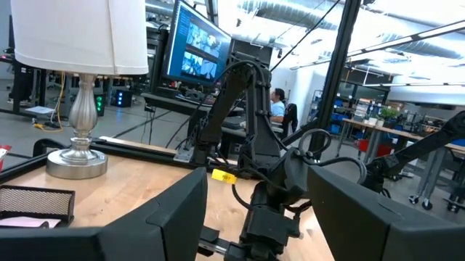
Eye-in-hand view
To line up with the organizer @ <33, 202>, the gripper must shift left.
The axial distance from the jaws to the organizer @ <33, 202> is 21 cm.
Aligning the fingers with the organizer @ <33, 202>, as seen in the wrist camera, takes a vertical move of 17 cm down.
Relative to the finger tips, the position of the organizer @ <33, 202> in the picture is lower.
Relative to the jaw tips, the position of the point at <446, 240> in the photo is lower.
